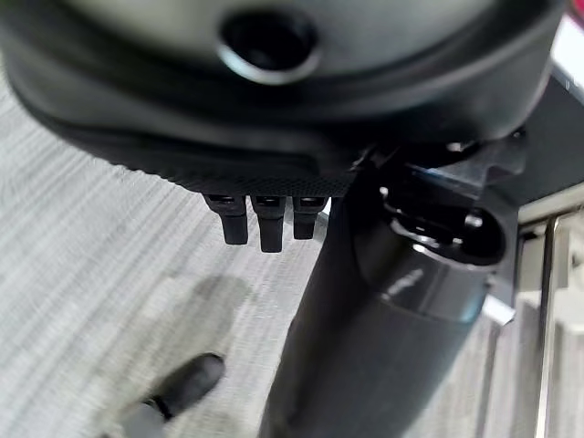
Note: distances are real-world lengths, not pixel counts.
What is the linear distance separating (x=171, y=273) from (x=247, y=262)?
15.8 centimetres

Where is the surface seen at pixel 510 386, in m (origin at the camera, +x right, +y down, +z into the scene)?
(0.570, 0.436, 0.769)

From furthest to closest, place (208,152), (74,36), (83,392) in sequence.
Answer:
(83,392), (208,152), (74,36)

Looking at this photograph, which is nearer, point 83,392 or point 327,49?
point 327,49

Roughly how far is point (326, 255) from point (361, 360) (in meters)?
0.035

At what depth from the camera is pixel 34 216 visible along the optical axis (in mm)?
531

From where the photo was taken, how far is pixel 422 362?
80 millimetres

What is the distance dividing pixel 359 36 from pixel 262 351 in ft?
2.052

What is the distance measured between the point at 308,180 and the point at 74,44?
0.182 feet

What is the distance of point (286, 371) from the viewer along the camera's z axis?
11.6 cm

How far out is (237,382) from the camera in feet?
1.830

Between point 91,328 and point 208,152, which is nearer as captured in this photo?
point 208,152

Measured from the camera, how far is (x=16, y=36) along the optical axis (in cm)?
4.4

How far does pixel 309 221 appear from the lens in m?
0.154

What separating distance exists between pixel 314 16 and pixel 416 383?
96 mm

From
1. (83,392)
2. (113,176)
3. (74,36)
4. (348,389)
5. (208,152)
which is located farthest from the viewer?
(113,176)

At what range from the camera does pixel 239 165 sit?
0.235ft

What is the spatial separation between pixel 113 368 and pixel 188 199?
35.4cm

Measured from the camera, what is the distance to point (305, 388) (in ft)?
0.344

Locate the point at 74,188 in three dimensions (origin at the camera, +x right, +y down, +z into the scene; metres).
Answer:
(-0.473, -0.085, 0.565)

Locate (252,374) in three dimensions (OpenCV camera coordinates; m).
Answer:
(-0.110, 0.298, 0.571)

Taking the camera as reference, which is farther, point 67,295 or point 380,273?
point 67,295

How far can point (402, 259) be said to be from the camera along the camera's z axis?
70 millimetres
